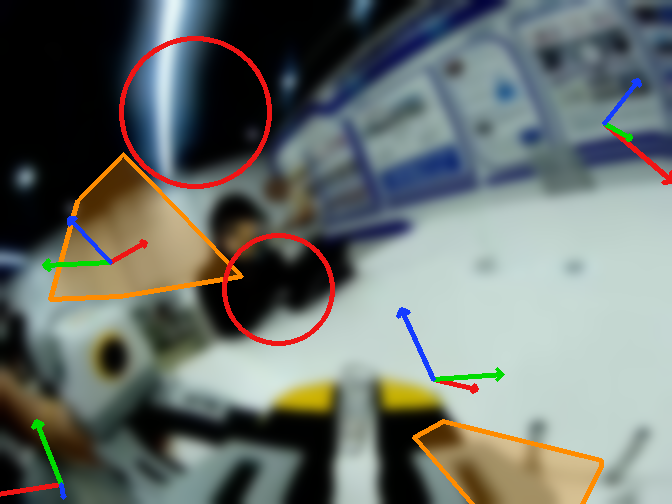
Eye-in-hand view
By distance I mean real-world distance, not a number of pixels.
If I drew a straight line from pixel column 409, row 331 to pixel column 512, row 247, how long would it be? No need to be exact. 33 cm
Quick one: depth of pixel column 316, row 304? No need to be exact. 67 cm
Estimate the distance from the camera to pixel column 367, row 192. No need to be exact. 320 cm
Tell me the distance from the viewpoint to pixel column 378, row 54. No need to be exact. 212 cm
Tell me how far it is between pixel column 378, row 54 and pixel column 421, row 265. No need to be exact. 251 cm
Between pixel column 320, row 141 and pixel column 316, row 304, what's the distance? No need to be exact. 322 cm
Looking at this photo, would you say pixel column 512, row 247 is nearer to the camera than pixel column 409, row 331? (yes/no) no
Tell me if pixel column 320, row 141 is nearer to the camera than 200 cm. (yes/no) no
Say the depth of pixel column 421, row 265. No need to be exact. 64 cm
